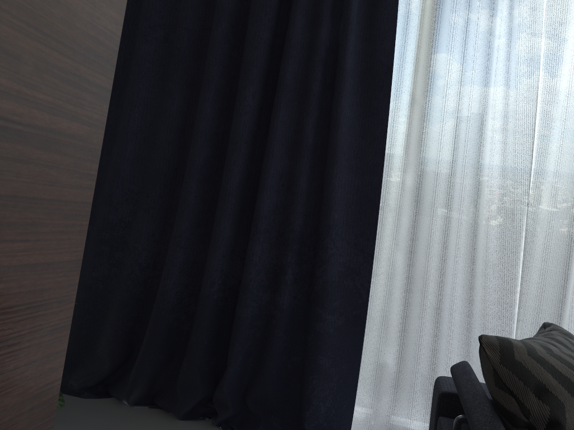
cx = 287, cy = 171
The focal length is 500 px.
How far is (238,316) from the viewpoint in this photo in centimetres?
214

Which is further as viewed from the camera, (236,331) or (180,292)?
(180,292)

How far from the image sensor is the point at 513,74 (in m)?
2.13

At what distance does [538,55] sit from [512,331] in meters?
1.16

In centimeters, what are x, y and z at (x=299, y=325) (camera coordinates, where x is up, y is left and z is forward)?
(-69, -6, 219)

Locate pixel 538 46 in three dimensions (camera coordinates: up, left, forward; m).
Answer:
(0.53, -1.07, 2.11)

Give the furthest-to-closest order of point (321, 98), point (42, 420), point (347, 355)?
1. point (321, 98)
2. point (347, 355)
3. point (42, 420)

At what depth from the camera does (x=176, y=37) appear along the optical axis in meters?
2.39

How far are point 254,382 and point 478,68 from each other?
5.53 feet

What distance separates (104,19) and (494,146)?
66.3 inches

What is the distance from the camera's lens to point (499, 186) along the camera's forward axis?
2.08 m

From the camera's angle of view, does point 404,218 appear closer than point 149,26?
Yes

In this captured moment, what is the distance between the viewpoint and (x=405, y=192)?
219 centimetres

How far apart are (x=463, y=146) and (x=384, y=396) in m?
1.13

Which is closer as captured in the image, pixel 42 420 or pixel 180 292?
pixel 42 420

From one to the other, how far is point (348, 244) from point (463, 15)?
114cm

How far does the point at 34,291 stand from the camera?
0.95m

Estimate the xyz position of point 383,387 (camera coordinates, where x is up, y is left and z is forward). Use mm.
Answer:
(-929, -414, 2119)

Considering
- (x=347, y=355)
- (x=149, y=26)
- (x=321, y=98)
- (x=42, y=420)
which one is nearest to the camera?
(x=42, y=420)

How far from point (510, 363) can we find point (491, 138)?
4.30 feet

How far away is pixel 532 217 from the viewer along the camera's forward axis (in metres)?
2.04

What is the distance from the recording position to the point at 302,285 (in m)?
2.20

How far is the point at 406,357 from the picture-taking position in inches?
81.8
